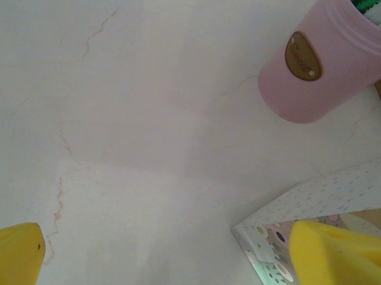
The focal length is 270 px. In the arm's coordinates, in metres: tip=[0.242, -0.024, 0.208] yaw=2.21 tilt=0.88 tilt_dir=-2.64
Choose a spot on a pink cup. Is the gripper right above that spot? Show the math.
Pink cup: at (316, 67)
Where the gripper would land: (135, 248)
Gap right in the image ≈ 0.171 m
Gap up in the image ≈ 0.167 m
Image right, in the arm's axes = (cos(yaw), sin(yaw)) = (cos(2.21), sin(2.21)) = (-0.597, 0.803)
Image up, in the arm's axes = (-sin(yaw), cos(yaw)) = (-0.803, -0.597)
Move = gap right × image right + gap up × image up = 0.171 × (-0.597, 0.803) + 0.167 × (-0.803, -0.597) = (-0.236, 0.038) m
New position = tip + move = (0.242, -0.024) + (-0.236, 0.038) = (0.006, 0.014) m
Length of the move = √((-0.236)² + 0.038²) = 0.239 m
Lined up (within 0.02 m)? 0.239 ≥ 0.02, so no
